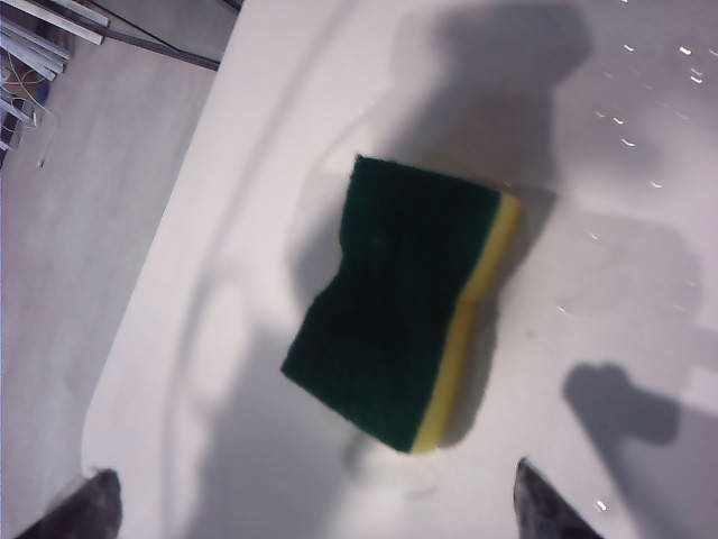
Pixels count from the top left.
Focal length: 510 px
Question: Pixel (649,92) nearer to the lens than the bench seen at (201,337)? Write 1 for yes and 0 for no.
Answer: 1

Question: Pixel (52,194) nearer to the lens than the sponge seen at (399,299)? Write 1 for yes and 0 for no.
Answer: 0

Question: Pixel (310,455) nearer to the lens than pixel (558,518)? Write 1 for yes and 0 for no.
Answer: 0

Question: Pixel (589,373) nearer to the lens than pixel (359,173)? Write 1 for yes and 0 for no.
Answer: 1

Question: What's the range from the camera to pixel (53,302)? [inches] A rough figure will do. Spell it out.
Answer: Eighty-three inches

Question: how far away is the bench seen at (201,337) from the sponge seen at (399,299)
[inches] A rough figure will do. Spell it out.
Answer: Seven inches

